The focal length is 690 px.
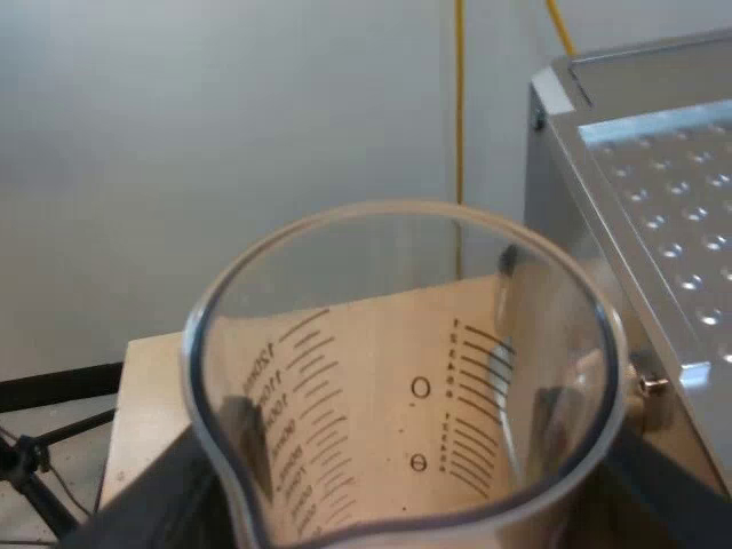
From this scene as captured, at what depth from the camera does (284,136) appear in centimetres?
115.9

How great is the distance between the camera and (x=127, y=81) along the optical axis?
1.07 metres

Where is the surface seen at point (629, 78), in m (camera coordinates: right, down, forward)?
(0.133, -0.112, 0.366)

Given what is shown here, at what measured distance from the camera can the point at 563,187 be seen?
344mm

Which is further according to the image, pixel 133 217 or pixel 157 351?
pixel 133 217

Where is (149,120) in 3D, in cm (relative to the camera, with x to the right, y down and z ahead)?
(-36.2, -27.5, 112.0)

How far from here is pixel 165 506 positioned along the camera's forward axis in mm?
83

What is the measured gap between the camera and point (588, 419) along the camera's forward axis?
9.8 cm

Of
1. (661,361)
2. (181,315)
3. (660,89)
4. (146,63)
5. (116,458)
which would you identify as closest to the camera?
(661,361)

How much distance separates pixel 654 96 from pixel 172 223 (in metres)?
1.06

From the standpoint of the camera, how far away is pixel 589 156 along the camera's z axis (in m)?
0.33

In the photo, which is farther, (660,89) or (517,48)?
(517,48)

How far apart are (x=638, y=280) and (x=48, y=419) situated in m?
1.60

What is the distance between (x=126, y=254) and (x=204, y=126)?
33.8cm

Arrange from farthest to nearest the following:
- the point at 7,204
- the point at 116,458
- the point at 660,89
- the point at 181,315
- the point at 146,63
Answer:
the point at 181,315, the point at 7,204, the point at 146,63, the point at 116,458, the point at 660,89

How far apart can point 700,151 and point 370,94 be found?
844 mm

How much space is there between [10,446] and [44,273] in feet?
1.28

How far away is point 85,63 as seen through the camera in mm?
1041

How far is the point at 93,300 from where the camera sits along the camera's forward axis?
1.41m

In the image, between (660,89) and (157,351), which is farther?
(157,351)

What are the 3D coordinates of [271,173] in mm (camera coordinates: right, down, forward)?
(-181, -207, 1210)

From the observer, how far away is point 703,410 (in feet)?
0.77

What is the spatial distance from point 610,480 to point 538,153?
32.7 centimetres
